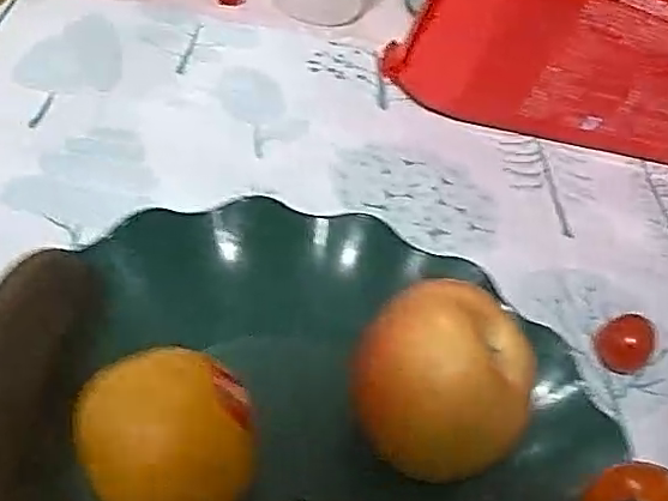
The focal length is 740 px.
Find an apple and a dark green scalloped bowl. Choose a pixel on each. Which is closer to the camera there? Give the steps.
Apple: at (446, 379), depth ≈ 21.7 cm
Dark green scalloped bowl: at (176, 281), depth ≈ 26.7 cm
Comparison: 21.7 < 26.7
Closer: apple
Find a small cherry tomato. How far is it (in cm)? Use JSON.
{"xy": [626, 343], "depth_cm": 31.3}
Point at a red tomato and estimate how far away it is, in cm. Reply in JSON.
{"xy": [635, 493], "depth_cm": 15.8}
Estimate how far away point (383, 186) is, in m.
0.360
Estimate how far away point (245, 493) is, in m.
0.211
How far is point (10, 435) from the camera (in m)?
0.180
